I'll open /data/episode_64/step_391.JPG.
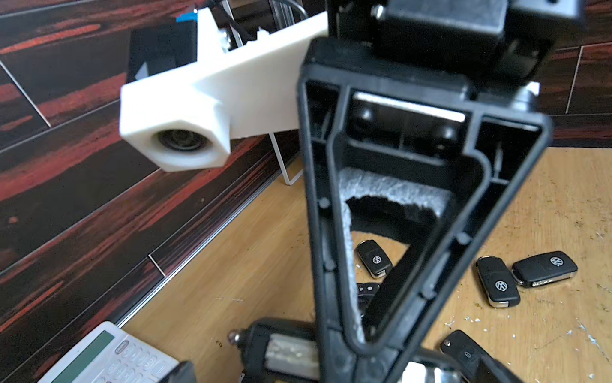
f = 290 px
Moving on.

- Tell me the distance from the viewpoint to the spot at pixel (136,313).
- 18.7 in
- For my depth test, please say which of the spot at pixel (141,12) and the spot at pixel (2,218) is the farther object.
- the spot at pixel (141,12)
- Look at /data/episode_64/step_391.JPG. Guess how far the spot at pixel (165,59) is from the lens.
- 4.3 in
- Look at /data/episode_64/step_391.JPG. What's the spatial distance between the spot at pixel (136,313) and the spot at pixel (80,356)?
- 3.5 in
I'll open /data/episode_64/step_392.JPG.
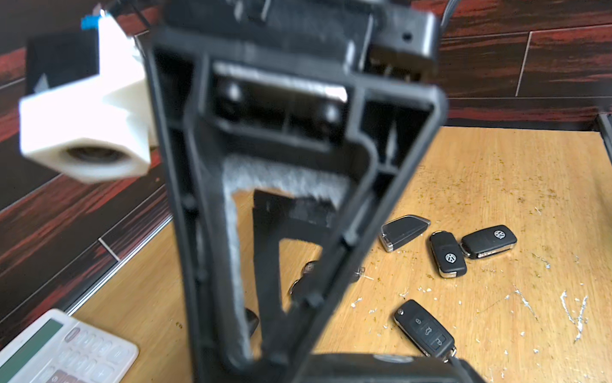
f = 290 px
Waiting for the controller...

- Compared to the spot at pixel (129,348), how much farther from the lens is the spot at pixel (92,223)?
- 5.7 in
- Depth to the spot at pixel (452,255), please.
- 13.5 in
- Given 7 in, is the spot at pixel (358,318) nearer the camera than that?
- no
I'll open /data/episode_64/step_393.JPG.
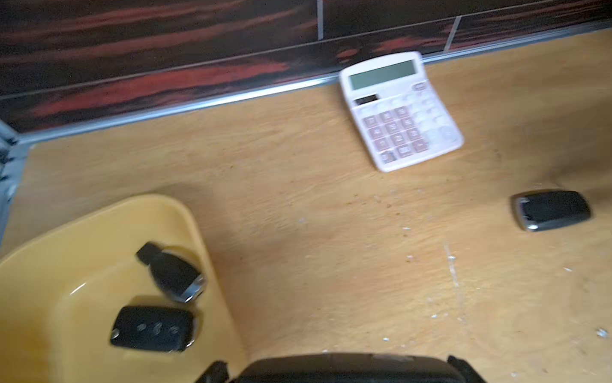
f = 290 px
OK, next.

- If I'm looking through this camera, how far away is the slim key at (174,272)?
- 11.0 in
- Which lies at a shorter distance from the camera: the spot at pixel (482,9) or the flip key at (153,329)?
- the flip key at (153,329)
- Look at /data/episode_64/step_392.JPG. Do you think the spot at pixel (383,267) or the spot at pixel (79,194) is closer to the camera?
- the spot at pixel (383,267)
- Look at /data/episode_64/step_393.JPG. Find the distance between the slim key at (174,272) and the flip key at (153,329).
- 1.8 in
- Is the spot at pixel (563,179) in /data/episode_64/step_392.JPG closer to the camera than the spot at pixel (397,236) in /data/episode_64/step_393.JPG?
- no
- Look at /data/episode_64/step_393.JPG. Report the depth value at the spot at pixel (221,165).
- 14.7 in
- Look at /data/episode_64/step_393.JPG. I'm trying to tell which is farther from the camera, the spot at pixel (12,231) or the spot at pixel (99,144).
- the spot at pixel (99,144)
